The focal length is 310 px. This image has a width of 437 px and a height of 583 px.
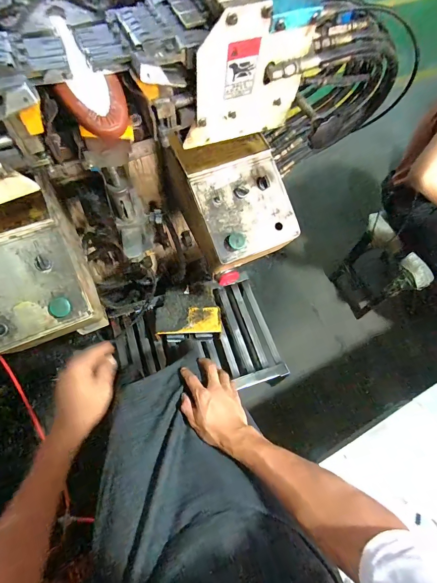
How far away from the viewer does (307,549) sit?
17.81 inches

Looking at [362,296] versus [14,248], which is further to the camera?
[362,296]

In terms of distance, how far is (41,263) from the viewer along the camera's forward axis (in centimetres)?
66.5

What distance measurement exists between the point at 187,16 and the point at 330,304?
4.380 feet

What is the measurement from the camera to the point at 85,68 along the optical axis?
44.1cm

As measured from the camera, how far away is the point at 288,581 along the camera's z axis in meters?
0.43

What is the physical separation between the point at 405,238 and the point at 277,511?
1.02m

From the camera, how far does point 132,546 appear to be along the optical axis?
457 mm

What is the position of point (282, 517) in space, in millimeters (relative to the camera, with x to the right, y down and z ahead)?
(100, 350, 478)

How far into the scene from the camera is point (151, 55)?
435mm

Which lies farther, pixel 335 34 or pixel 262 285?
pixel 262 285

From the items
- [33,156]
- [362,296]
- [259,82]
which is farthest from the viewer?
[362,296]

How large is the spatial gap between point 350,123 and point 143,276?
2.799 feet

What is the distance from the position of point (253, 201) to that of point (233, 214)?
0.202ft

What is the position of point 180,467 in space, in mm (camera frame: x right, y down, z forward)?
(-67, 305, 534)

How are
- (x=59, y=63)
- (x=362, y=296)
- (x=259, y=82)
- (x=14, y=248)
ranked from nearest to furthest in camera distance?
(x=59, y=63), (x=259, y=82), (x=14, y=248), (x=362, y=296)

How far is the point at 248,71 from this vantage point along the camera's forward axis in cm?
49.6

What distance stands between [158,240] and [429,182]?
0.89m

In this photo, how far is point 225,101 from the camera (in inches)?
20.54

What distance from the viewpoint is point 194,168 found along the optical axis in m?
0.76

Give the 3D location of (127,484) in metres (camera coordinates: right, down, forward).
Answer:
(-0.153, 0.324, 0.519)

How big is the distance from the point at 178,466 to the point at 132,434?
10.6cm
